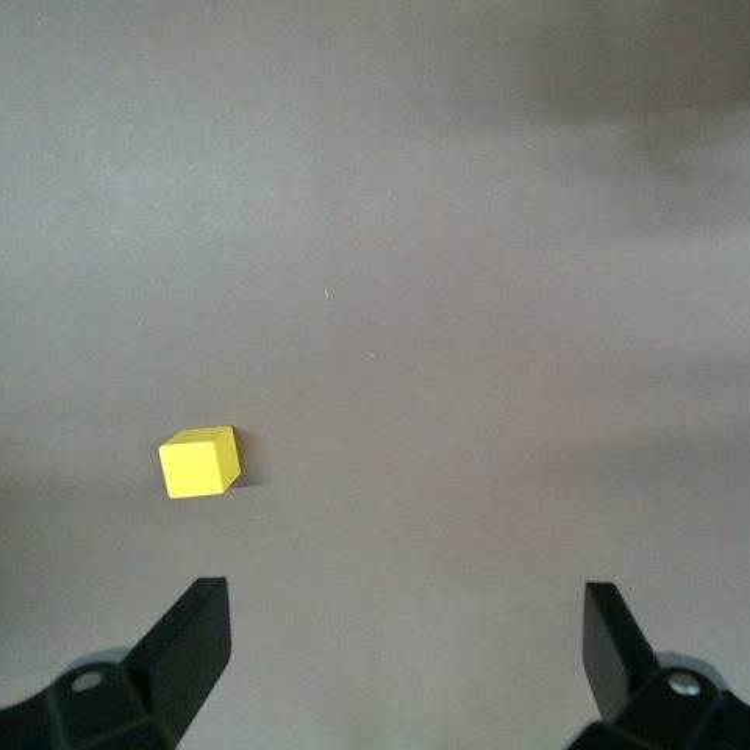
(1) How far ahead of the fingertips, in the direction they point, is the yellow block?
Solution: 35.1 centimeters
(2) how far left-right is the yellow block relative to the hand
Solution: left: 20.2 centimeters
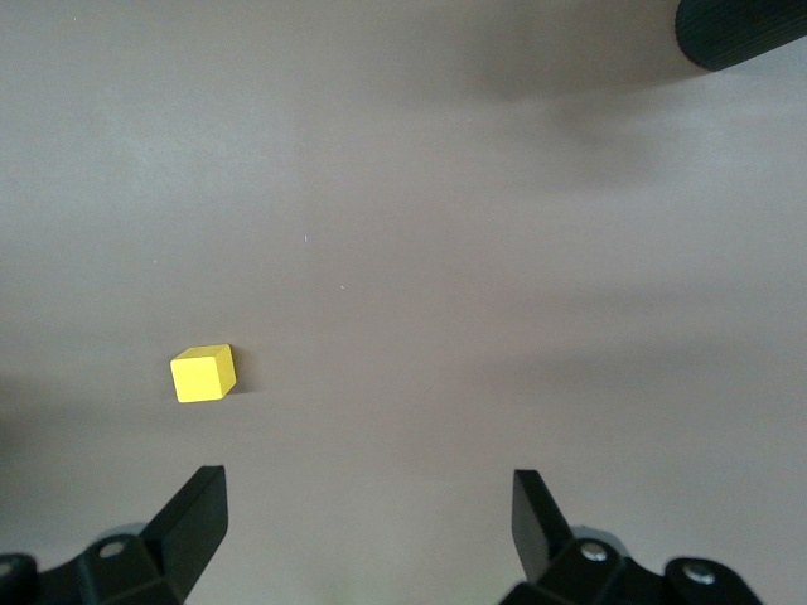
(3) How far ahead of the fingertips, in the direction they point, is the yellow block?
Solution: 35.2 centimeters
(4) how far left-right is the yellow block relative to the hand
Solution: left: 20.2 centimeters
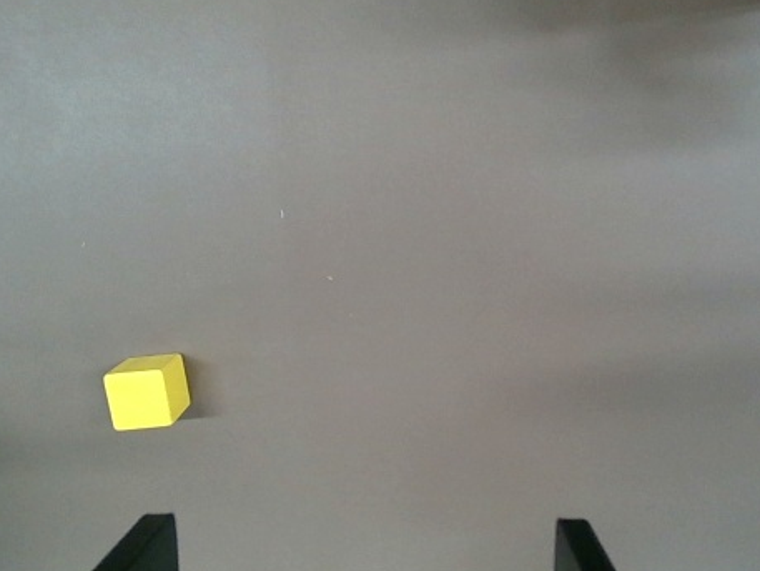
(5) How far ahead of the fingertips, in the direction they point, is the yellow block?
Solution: 35.2 centimeters
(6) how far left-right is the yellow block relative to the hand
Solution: left: 20.2 centimeters
